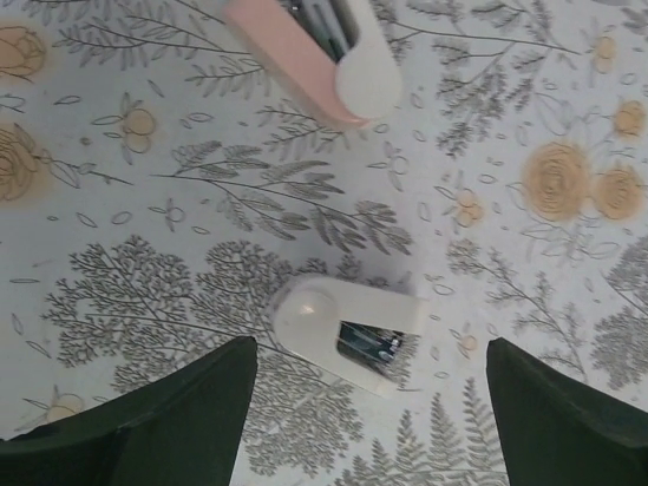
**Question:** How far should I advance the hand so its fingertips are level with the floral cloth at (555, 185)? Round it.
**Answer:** 11 centimeters

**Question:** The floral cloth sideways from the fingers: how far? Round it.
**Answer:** right by 9 centimeters

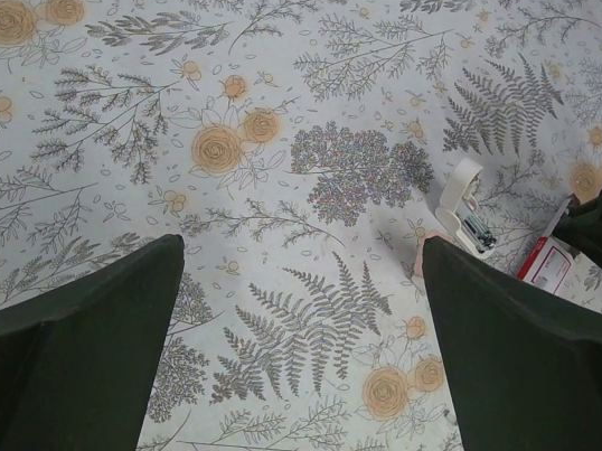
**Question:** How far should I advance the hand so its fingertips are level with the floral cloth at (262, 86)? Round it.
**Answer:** 22 centimeters

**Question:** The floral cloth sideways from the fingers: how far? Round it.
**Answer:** left by 4 centimeters

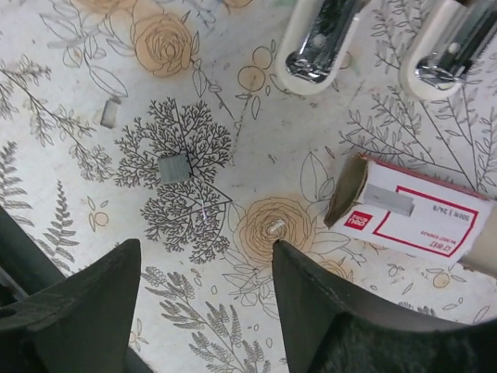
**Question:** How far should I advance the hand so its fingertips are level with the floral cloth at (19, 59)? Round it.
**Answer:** 7 centimeters

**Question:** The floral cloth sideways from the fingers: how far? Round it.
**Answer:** left by 9 centimeters

